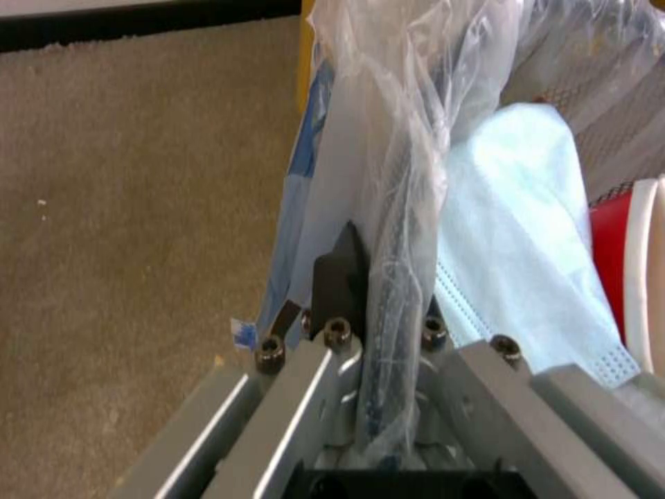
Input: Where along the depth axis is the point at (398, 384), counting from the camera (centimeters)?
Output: 8.9 cm
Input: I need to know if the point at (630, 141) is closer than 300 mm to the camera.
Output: Yep
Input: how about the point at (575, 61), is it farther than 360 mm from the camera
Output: Nope
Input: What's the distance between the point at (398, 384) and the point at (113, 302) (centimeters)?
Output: 54.4 cm
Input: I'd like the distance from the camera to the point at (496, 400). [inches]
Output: 2.8 in
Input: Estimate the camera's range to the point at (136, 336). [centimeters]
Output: 49.0 cm
